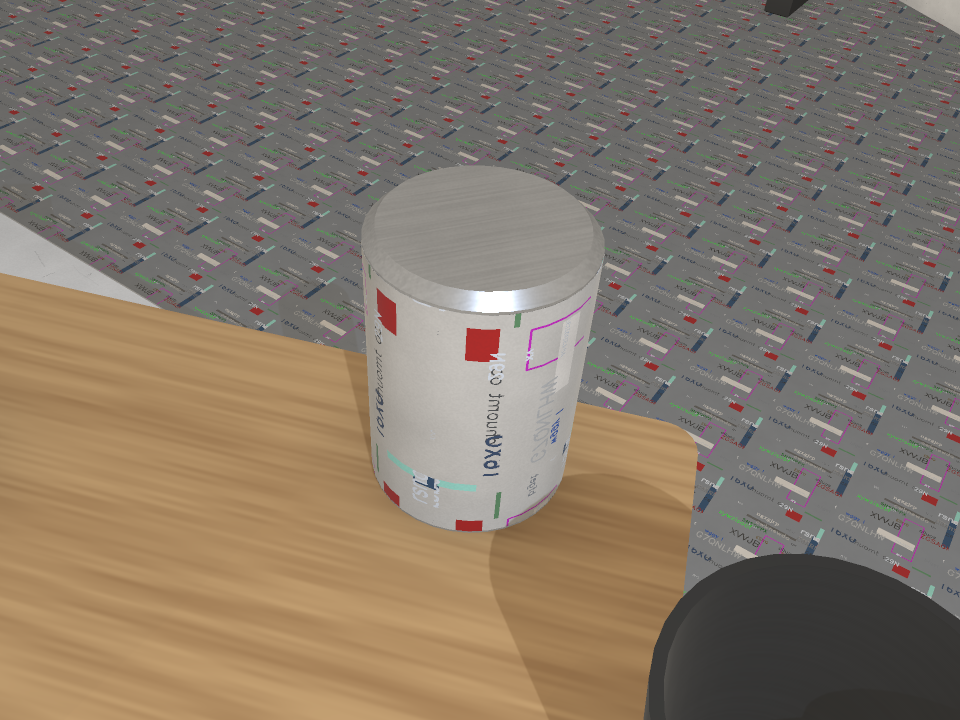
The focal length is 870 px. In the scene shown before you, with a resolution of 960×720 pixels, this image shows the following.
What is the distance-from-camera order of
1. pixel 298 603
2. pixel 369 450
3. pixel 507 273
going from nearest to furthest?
pixel 507 273 → pixel 298 603 → pixel 369 450

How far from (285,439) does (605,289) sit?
1610 mm

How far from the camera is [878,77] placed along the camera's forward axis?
2.766 meters

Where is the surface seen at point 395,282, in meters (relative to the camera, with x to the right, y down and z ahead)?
(-0.024, -0.022, 0.244)

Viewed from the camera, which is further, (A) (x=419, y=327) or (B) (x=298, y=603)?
(B) (x=298, y=603)

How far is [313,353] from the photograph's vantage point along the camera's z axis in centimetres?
37.6

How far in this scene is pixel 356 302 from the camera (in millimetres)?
1823

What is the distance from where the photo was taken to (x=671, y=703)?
0.675ft

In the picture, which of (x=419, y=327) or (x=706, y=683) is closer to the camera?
(x=706, y=683)

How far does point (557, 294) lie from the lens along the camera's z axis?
24.3cm

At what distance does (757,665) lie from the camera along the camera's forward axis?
217mm

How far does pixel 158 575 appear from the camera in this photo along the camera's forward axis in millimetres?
293

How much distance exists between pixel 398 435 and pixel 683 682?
0.121m

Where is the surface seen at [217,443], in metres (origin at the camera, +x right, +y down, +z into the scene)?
(-0.102, 0.032, 0.337)

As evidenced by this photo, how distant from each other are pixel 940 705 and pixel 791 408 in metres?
1.552

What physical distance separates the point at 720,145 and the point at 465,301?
7.632ft

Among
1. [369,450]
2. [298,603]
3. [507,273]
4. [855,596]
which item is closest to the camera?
[855,596]

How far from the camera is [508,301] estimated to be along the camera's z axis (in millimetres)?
239

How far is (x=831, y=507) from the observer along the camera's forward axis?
4.900 feet

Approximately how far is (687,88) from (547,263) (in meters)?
2.590

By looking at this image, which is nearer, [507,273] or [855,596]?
[855,596]

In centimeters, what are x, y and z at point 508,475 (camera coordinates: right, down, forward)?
(0.9, 3.8, 28.9)

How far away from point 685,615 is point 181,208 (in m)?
2.038
